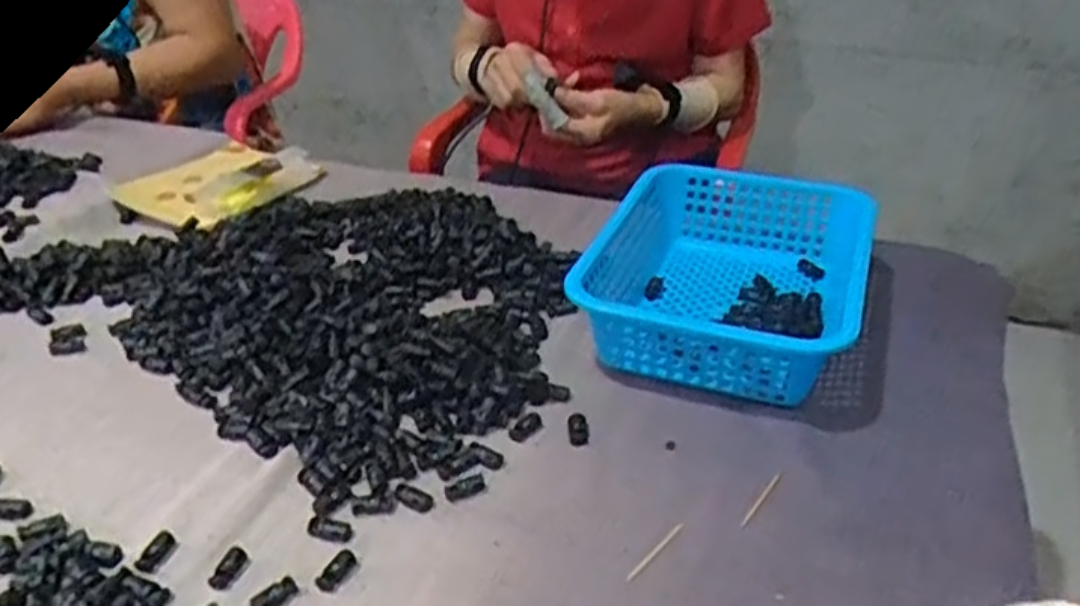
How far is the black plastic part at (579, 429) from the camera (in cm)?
64.9
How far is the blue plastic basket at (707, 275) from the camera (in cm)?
76.3
